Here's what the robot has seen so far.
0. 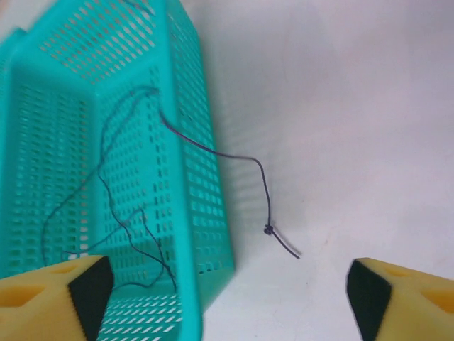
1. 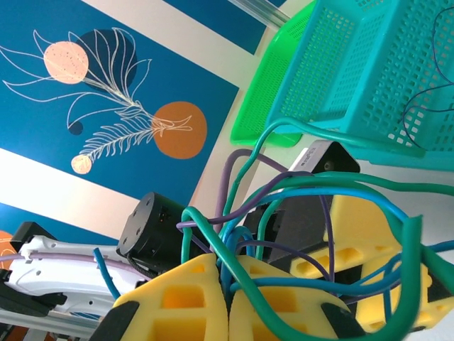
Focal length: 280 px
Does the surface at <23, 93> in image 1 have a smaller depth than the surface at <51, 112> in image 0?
no
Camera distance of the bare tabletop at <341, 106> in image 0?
0.221 metres
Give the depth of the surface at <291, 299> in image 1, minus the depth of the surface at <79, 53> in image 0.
-0.280 metres
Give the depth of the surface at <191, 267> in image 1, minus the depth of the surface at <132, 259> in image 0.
-0.237 metres
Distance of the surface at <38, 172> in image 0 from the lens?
0.335 metres
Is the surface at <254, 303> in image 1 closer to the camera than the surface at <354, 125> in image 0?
yes
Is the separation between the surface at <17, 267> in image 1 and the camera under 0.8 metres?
yes
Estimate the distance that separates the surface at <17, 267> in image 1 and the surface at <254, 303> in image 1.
0.379 metres
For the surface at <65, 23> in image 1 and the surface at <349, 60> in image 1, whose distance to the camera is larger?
the surface at <65, 23> in image 1
